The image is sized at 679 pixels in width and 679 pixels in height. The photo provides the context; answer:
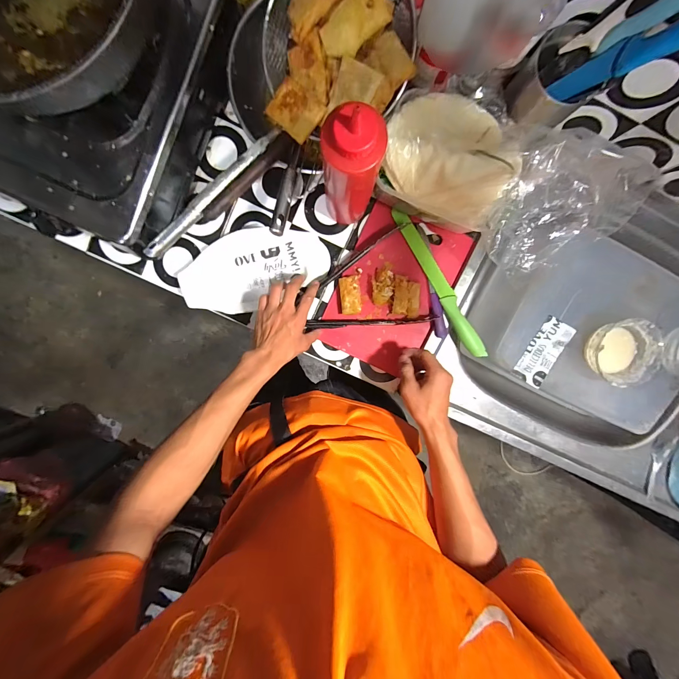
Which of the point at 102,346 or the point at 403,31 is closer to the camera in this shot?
the point at 403,31

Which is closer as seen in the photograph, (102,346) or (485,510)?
(102,346)

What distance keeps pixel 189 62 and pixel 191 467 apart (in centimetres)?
49.6

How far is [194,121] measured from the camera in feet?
1.390

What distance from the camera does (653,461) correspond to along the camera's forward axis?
562 mm

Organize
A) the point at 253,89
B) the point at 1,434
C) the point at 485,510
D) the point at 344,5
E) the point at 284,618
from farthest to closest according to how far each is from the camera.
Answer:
the point at 485,510 → the point at 1,434 → the point at 253,89 → the point at 344,5 → the point at 284,618

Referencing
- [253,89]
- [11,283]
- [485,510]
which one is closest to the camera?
[253,89]

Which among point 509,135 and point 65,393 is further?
point 65,393

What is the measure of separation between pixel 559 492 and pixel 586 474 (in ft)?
3.713

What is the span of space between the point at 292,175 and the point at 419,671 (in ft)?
1.709

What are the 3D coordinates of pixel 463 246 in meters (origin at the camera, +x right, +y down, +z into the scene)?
(0.216, -0.161, 0.505)

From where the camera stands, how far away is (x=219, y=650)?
0.181 m

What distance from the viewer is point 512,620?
236 mm

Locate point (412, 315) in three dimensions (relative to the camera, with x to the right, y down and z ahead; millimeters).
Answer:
(127, -41, 511)

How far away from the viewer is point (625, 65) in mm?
302

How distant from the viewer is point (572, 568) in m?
1.478

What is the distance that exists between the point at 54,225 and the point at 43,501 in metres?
0.962

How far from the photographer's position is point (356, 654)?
17.3 centimetres

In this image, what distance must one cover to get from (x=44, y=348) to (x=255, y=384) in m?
1.389

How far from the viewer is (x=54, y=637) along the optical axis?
0.611 ft

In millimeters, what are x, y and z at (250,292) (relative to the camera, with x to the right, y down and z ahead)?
(-156, -83, 507)

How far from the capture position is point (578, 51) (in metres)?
0.336

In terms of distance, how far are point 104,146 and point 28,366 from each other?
1360 millimetres
